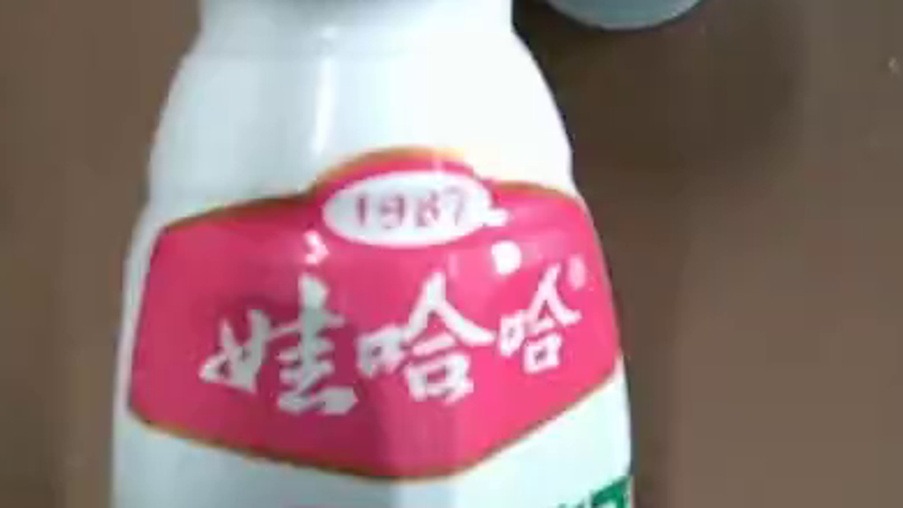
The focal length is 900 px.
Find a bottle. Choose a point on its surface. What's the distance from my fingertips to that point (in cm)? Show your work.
Where the fingertips would meet: at (421, 483), depth ≈ 15.6 cm
Bottle: at (372, 317), depth ≈ 7.4 cm
Forward = object depth - fingertip depth = 7.4 - 15.6 = -8.2 cm
Right of the fingertips ≈ 0.0 cm
Down from the fingertips ≈ -4.0 cm
Distance = √(forward² + right² + down²) = √((-8.2)² + 0.0² + (-4.0)²) = 9.1 cm
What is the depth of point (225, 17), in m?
0.09
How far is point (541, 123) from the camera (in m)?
0.09
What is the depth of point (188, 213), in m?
0.08
